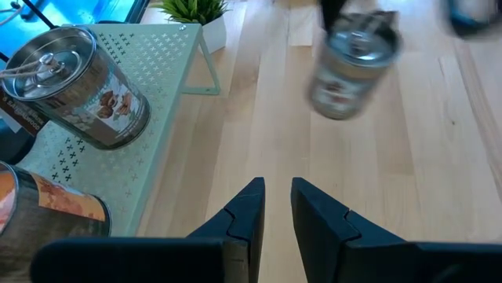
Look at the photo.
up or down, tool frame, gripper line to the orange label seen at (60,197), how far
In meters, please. 0.041 m down
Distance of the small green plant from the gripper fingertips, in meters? 0.390 m
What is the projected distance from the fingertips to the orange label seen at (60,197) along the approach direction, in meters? 0.058 m
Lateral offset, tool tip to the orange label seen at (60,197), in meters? 0.148 m left
